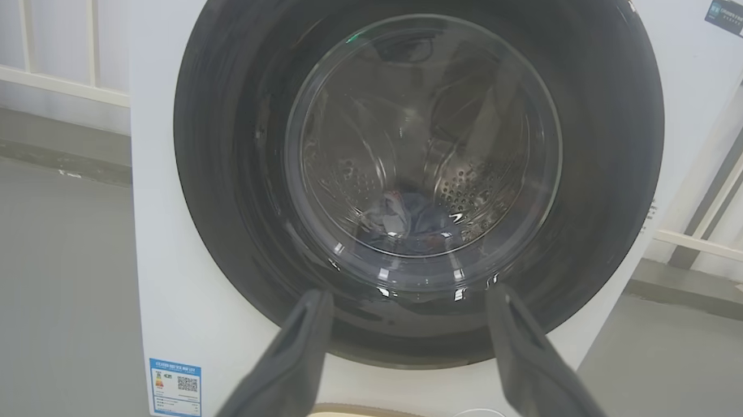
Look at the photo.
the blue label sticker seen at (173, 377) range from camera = 52.9 centimeters
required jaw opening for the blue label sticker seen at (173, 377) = 6.8 centimeters
